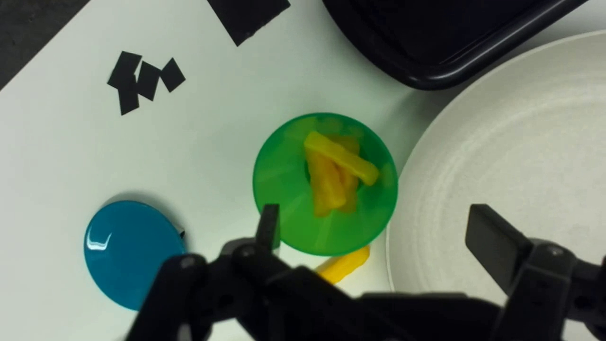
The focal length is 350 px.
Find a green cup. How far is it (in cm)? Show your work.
Pixel: (289, 189)
Endpoints: (252, 184), (397, 184)
Span in pixels = 397 - 252 = 145 px
Physical span ≈ 8.6 cm
Distance = focal length · physical span / span in pixels = 350 · 8.6 / 145 = 20.8 cm
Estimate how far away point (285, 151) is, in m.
0.218
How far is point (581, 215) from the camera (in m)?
0.230
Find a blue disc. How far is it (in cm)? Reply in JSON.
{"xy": [132, 251], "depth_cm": 29.6}
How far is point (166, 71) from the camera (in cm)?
27.3
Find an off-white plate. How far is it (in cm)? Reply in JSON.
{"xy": [520, 142], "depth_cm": 22.9}
